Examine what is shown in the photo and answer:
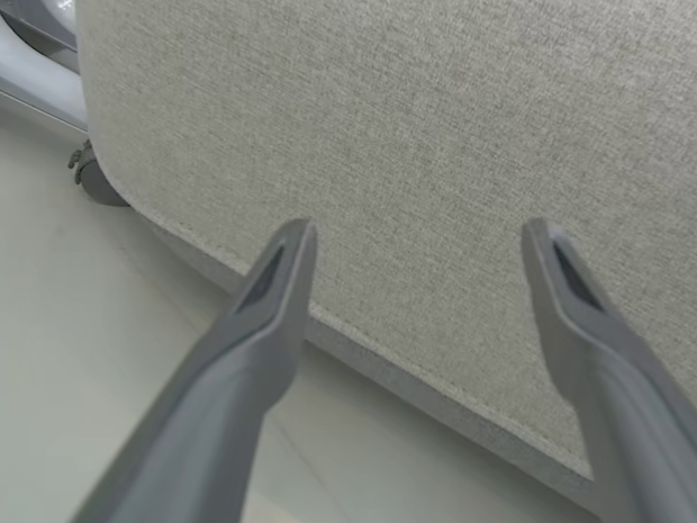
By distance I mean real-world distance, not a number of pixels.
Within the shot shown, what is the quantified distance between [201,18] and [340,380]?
0.27 metres

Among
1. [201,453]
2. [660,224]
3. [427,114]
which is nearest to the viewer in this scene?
[201,453]

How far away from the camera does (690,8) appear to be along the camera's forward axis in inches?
5.57

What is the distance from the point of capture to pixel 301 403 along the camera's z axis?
0.40 metres

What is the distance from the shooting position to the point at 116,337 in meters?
0.40

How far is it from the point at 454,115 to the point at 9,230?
38.8 cm

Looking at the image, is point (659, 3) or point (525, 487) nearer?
point (659, 3)

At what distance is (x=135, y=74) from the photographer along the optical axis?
0.26m

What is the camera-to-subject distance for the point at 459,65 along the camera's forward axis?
0.17 meters

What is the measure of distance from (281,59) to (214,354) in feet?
0.50

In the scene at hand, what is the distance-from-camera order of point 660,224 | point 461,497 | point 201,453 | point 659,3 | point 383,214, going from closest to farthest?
point 201,453 < point 659,3 < point 660,224 < point 383,214 < point 461,497

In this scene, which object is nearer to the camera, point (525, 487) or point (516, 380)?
point (516, 380)

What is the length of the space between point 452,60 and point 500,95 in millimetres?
20

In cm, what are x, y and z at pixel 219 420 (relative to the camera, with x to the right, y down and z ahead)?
(-1.6, 1.9, 7.4)

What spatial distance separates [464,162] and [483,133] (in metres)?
0.01

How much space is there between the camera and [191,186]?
0.930 ft

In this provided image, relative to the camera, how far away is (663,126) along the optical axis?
0.15 m

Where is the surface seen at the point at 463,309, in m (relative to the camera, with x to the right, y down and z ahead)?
(0.049, 0.021, 0.236)

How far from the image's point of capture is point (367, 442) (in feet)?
1.26

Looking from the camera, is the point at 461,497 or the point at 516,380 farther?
the point at 461,497

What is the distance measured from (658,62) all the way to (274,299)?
0.14 m

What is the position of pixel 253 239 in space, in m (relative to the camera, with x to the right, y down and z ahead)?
(-0.046, -0.012, 0.284)

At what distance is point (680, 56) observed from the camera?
14.5 cm
